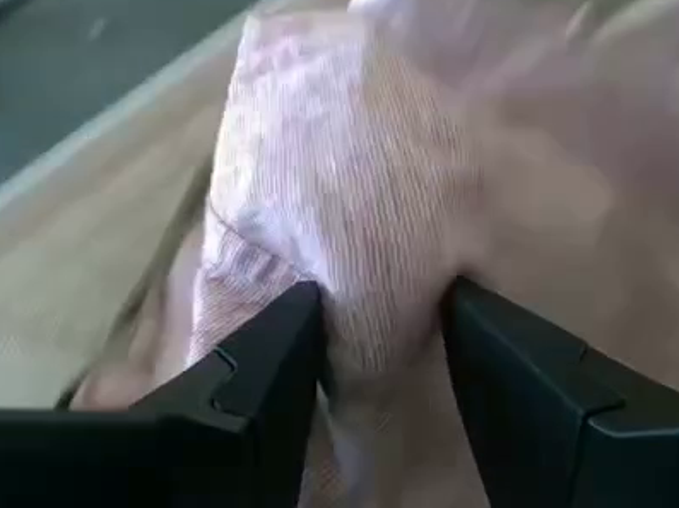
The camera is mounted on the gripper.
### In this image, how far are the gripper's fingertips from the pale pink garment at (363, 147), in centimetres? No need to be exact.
3 cm

